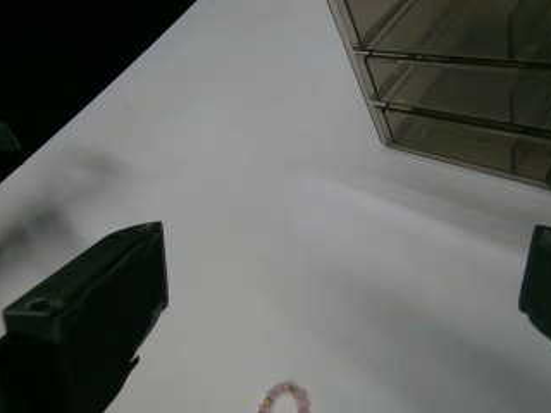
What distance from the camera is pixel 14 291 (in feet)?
1.189

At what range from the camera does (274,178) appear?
0.274 m

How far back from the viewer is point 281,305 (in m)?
0.210

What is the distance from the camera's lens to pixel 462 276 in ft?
0.553

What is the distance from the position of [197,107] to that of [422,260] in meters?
0.298

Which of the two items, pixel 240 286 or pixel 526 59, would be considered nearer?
pixel 526 59

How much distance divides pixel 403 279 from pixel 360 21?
0.412 ft

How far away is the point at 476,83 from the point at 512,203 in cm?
6.3

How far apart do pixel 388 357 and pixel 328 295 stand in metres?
0.045

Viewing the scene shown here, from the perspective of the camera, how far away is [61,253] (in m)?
0.361

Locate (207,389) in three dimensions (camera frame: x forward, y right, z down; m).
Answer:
(0.203, -0.036, 0.098)

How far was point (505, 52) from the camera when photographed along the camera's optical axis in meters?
0.135

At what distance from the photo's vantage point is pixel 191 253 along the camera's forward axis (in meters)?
0.271

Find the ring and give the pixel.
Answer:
[284,398]

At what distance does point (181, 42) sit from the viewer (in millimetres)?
549

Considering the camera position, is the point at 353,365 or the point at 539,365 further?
the point at 353,365

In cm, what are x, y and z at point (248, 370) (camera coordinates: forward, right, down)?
(19.7, -1.4, 8.6)

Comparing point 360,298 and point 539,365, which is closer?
point 539,365
